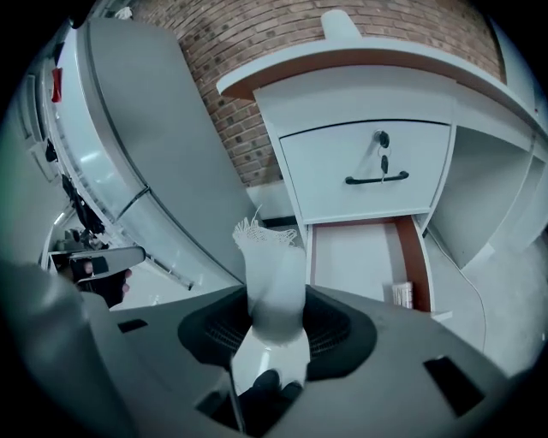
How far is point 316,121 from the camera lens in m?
0.16

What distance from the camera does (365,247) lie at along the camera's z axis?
37.5cm

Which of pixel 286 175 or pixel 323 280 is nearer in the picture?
pixel 286 175

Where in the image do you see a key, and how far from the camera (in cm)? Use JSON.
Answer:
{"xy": [383, 141], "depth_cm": 14.7}

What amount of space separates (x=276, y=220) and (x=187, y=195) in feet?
2.30

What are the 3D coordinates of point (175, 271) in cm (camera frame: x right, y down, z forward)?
(-68.5, 36.3, 73.9)

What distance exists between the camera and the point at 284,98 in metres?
0.15

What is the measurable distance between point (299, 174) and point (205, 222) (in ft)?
1.52

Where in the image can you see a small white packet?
(271, 266)

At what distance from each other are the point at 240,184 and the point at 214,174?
236 mm

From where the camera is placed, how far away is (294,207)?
0.912 ft

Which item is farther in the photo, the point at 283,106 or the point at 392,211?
the point at 392,211

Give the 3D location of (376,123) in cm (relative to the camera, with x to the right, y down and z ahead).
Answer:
(15.4, -14.4, 13.8)

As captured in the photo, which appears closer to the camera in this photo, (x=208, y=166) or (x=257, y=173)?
(x=208, y=166)

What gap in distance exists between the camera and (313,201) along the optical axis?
263mm

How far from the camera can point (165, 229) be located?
351 millimetres

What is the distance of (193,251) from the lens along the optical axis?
443 mm

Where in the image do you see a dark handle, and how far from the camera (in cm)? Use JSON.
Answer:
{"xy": [377, 179], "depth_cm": 18.6}

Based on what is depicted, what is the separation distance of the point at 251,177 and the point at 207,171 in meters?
0.37

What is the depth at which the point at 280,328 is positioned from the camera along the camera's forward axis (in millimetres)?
77
